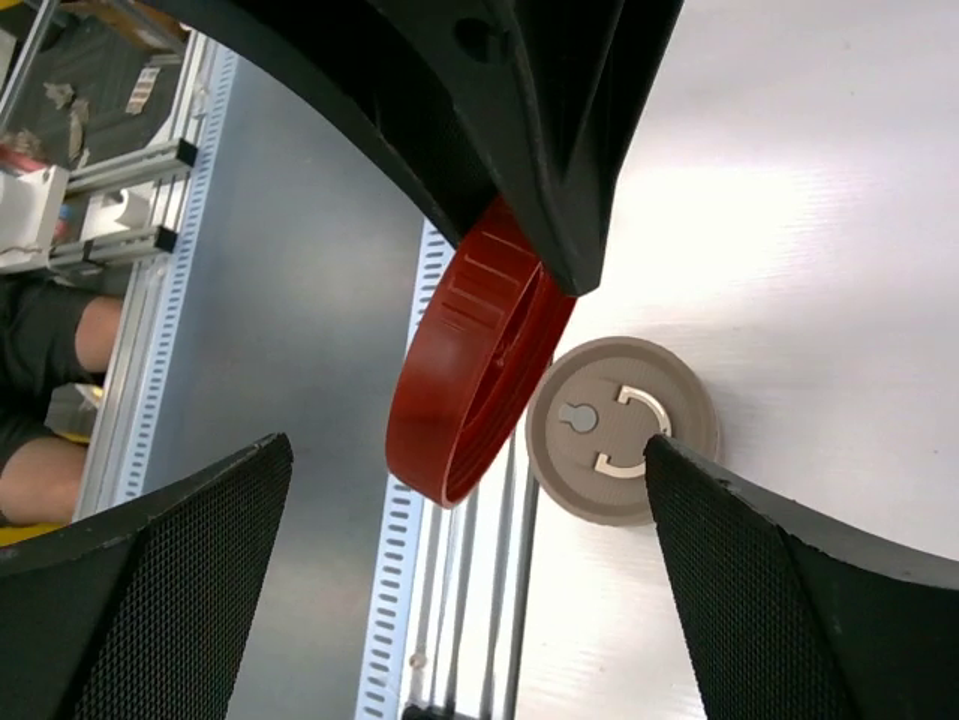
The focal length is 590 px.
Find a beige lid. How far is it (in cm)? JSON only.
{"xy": [618, 390], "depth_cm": 35.9}
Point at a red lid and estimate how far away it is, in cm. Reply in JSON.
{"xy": [495, 321], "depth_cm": 14.0}
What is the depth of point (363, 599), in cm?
48.4
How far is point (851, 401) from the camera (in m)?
0.351
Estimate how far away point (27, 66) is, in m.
2.098
